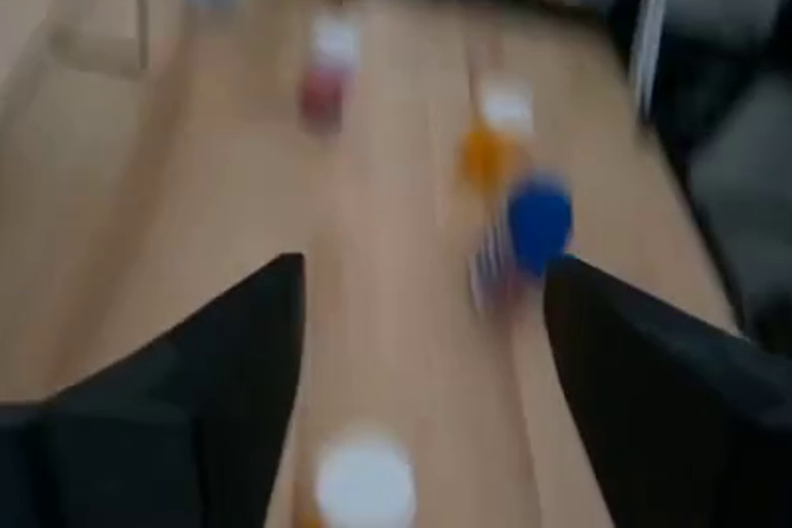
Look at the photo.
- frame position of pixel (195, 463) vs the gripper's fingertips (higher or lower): lower
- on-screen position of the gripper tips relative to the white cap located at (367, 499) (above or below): above
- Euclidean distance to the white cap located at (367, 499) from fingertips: 196 mm
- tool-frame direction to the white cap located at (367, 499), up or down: down
